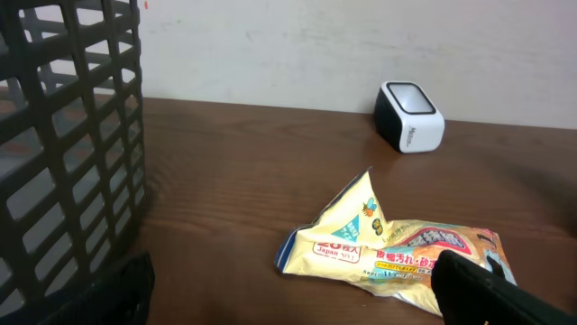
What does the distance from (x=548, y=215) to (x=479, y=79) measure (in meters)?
0.32

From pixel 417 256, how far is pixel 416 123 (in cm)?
29.1

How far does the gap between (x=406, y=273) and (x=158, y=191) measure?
283 millimetres

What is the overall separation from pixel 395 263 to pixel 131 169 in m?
0.23

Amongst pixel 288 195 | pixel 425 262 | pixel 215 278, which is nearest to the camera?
pixel 425 262

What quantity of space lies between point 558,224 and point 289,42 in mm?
497

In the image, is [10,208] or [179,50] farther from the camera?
[179,50]

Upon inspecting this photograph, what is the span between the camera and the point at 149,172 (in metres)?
0.38

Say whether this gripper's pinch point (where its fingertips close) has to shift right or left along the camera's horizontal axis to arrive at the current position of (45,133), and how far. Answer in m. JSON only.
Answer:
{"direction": "left", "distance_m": 0.112}

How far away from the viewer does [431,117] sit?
0.48m

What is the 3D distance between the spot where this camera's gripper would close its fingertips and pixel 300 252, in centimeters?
15.4

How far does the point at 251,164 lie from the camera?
0.42 metres

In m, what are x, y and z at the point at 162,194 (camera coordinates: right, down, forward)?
(-0.152, 0.037, 0.348)

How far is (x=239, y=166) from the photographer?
16.27 inches

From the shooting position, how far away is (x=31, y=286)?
0.14 metres

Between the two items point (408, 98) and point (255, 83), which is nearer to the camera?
point (408, 98)

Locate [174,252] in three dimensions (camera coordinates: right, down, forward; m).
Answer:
(-0.112, 0.086, 0.282)

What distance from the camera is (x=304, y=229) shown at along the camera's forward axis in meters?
0.26

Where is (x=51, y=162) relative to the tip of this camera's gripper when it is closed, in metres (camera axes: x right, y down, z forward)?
(-0.115, -0.034, 0.046)

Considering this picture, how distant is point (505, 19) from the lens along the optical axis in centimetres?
54.3

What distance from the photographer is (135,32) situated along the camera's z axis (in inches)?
8.40

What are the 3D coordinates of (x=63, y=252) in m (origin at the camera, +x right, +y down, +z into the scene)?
(-0.132, 0.052, 0.168)

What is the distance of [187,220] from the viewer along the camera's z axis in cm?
31.7

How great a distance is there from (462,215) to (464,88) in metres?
0.35

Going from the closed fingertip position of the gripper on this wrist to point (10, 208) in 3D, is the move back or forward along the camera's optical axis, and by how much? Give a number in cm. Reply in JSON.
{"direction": "forward", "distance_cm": 3.4}

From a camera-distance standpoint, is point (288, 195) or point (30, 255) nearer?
point (30, 255)

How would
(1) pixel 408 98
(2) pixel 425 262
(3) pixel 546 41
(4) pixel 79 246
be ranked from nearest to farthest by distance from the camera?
(4) pixel 79 246 → (2) pixel 425 262 → (1) pixel 408 98 → (3) pixel 546 41
